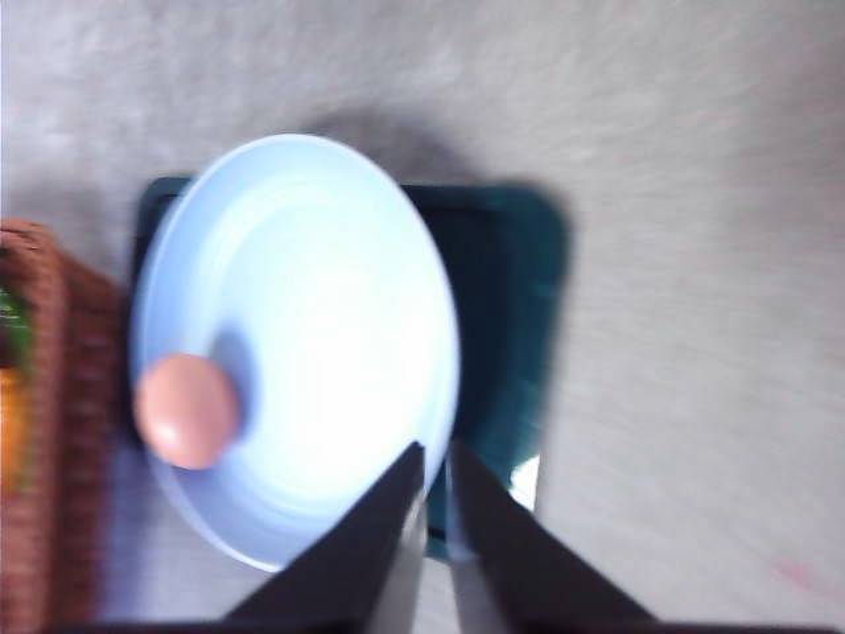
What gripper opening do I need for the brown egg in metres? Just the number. 0.054
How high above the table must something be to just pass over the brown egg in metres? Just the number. 0.044
